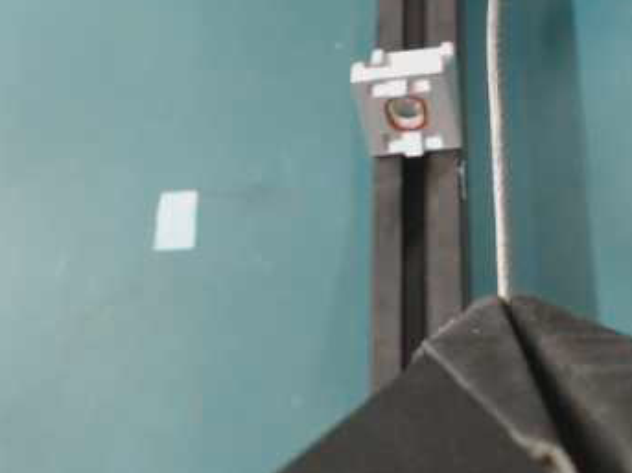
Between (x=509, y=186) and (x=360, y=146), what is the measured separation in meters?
0.04

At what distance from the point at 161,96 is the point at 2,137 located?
0.05 meters

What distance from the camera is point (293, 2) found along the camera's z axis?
13.64 inches

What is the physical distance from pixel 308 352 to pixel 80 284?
0.07 meters

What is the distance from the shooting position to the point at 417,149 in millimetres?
261

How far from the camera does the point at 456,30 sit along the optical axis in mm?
281

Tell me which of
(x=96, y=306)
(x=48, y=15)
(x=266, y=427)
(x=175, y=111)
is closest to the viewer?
(x=266, y=427)

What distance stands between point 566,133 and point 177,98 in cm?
10.8

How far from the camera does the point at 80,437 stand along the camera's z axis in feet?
0.94

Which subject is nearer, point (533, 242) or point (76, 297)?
point (533, 242)

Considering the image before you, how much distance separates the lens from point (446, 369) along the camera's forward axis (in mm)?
120

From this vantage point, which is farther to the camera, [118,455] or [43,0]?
[43,0]

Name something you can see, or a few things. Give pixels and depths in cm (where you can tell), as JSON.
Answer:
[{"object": "wire", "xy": [496, 111]}, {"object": "black rail", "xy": [415, 249], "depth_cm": 25.7}]

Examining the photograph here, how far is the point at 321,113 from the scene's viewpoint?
323mm

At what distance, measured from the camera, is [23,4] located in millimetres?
370

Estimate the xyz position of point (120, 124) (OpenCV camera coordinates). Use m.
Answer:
(-0.054, -0.031, 0.337)

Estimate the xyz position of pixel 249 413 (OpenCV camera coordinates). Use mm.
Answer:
(-16, 42, 281)

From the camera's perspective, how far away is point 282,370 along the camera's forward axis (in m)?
0.28
